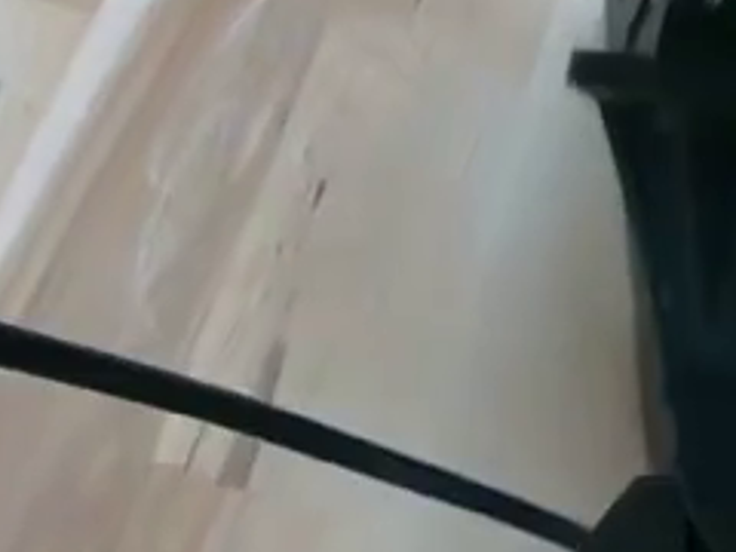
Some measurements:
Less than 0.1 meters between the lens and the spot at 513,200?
No

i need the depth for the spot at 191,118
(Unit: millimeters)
I'd say 211 millimeters.

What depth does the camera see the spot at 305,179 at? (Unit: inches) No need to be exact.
Approximately 8 inches.

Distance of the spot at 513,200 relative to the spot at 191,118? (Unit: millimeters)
They're about 66 millimeters apart.

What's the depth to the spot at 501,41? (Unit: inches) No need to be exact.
Approximately 8 inches.

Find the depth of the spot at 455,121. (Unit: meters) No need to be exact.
Roughly 0.21 meters.

